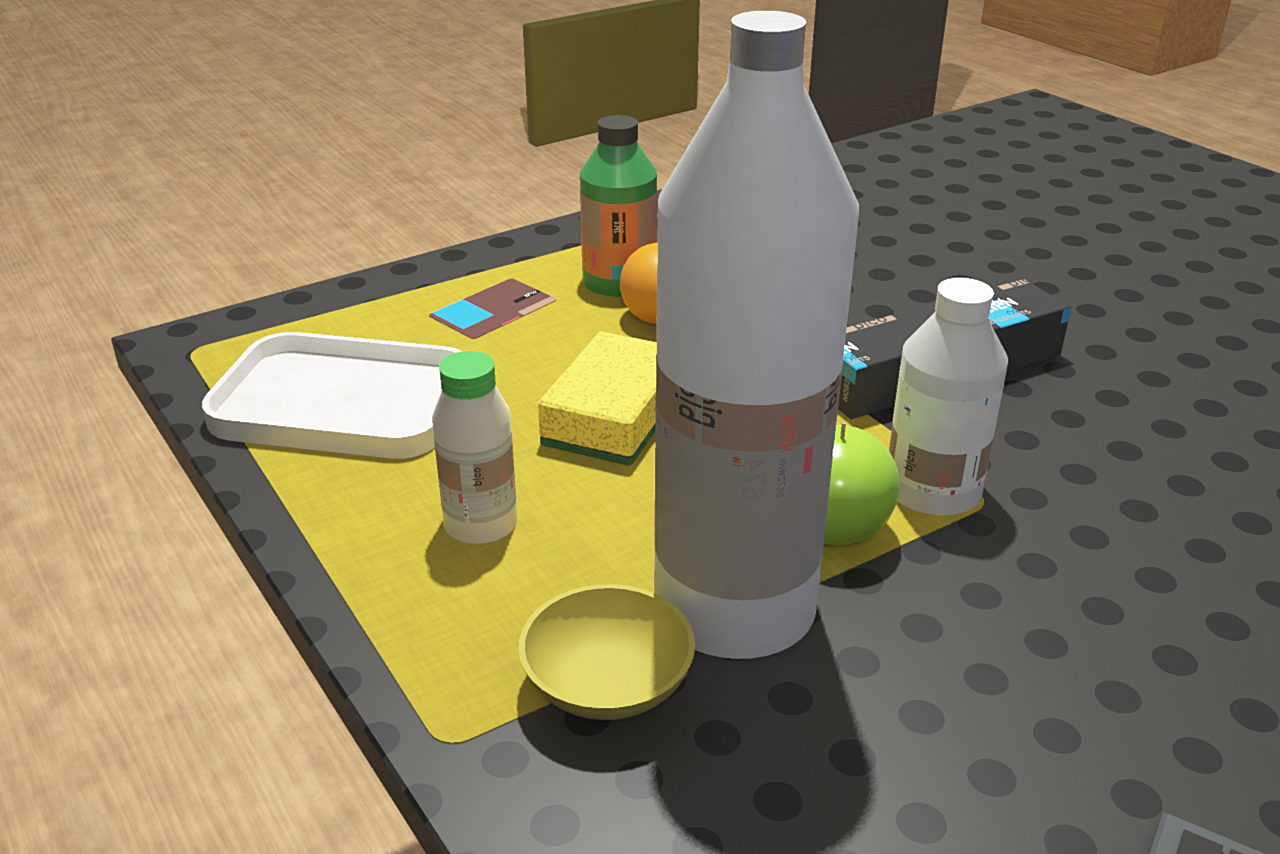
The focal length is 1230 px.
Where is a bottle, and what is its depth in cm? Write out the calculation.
Position in the image: (750, 351)
Edges: (657, 332), (845, 337)
Size in the image = √((845 - 657)² + (337 - 332)²) = 188 px
Real size ≈ 8.4 cm
Depth = focal length × real size / size in the image = 1230 × 8.4 / 188 = 55.0 cm
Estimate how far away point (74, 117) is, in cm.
320.5
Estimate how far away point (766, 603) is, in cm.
61.3
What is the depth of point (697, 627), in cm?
62.8
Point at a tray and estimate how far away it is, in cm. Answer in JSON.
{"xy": [330, 395], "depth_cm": 83.7}
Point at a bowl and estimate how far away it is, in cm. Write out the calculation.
Position in the image: (606, 650)
Edges: (519, 652), (693, 652)
Size in the image = 693 - 519 = 174 px
Real size ≈ 8.6 cm
Depth = focal length × real size / size in the image = 1230 × 8.6 / 174 = 60.8 cm
